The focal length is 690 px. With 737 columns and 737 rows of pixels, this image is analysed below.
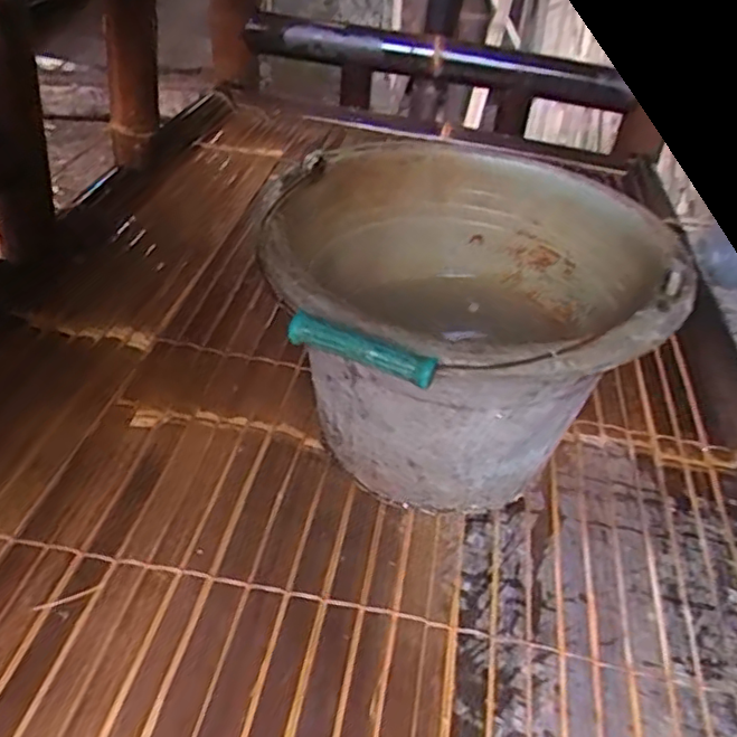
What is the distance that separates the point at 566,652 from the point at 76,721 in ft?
0.955

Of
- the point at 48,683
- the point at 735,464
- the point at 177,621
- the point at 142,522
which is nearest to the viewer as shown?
the point at 48,683

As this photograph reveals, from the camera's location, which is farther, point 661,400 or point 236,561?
point 661,400

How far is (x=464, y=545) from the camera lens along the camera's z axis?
492mm

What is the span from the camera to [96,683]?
1.301 feet

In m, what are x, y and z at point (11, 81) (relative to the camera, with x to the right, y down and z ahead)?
(-0.320, -0.258, 0.620)

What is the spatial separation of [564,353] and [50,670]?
0.340m

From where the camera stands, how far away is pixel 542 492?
53.8 cm

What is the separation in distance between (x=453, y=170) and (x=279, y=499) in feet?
1.038

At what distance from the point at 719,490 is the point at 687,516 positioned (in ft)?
0.153

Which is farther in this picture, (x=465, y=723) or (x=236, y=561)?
(x=236, y=561)

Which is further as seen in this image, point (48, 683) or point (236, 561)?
point (236, 561)

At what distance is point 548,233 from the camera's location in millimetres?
566

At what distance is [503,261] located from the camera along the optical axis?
0.591 m

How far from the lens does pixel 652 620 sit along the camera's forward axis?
1.509 ft

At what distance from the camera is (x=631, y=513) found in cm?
52.5

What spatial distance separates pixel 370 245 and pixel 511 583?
31.5 cm

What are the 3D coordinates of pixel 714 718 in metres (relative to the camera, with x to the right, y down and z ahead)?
(0.207, 0.209, 0.413)

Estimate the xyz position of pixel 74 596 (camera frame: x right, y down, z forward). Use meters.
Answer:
(-0.185, 0.143, 0.433)

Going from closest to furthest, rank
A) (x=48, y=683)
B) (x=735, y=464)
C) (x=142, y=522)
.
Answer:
(x=48, y=683), (x=142, y=522), (x=735, y=464)

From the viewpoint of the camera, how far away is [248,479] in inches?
20.81

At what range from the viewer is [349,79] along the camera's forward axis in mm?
1239

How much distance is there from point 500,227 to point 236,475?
29.7 cm
